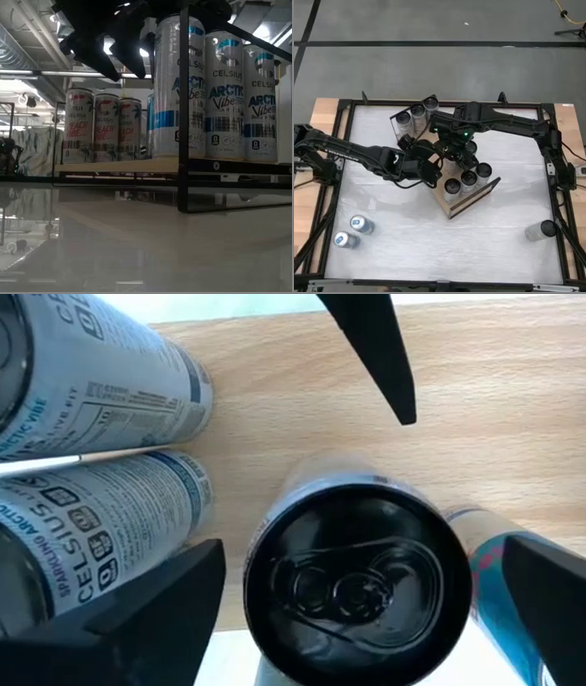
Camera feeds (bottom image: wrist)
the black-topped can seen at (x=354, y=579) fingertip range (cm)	1.8
